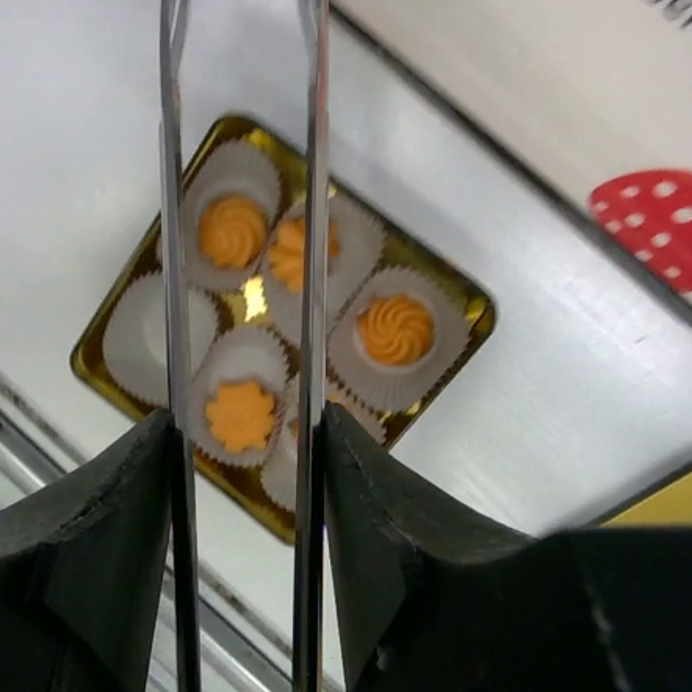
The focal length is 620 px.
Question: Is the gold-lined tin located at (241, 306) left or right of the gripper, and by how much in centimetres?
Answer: left 1.0 cm

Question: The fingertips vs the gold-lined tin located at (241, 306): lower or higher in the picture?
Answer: lower

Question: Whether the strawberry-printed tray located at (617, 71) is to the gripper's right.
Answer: yes

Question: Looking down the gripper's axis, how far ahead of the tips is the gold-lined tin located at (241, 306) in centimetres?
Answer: about 15.0 cm

